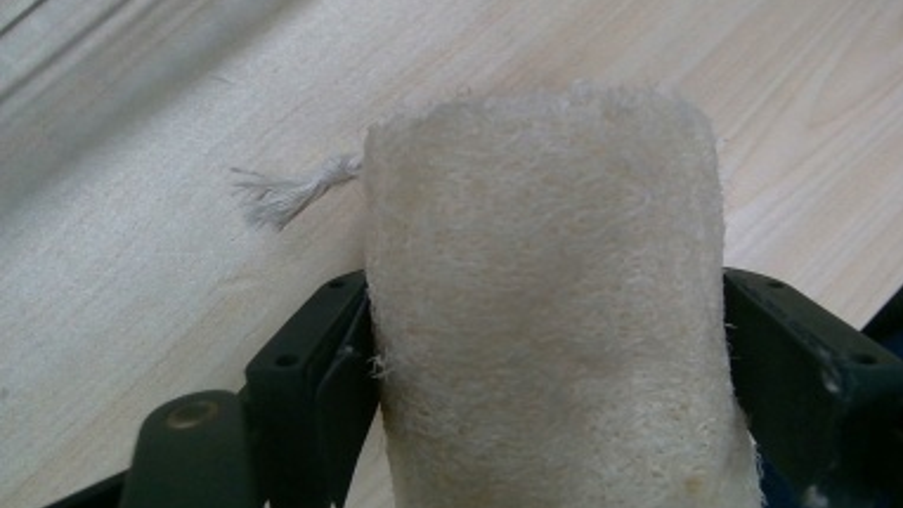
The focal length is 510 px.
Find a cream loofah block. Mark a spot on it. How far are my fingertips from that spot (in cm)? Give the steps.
Where the fingertips would meet: at (547, 299), depth ≈ 11.2 cm
Cream loofah block: at (568, 447), depth ≈ 7.2 cm
Ahead = object depth − fingertip depth = 7.2 − 11.2 = -4.0 cm
Right of the fingertips ≈ -0.1 cm
Down from the fingertips ≈ 1.9 cm
Total distance = √(ahead² + right² + down²) = √((-4.0)² + (-0.1)² + 1.9²) = 4.4 cm
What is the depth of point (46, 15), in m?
0.094
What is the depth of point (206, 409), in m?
0.064
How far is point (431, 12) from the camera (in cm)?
11.4
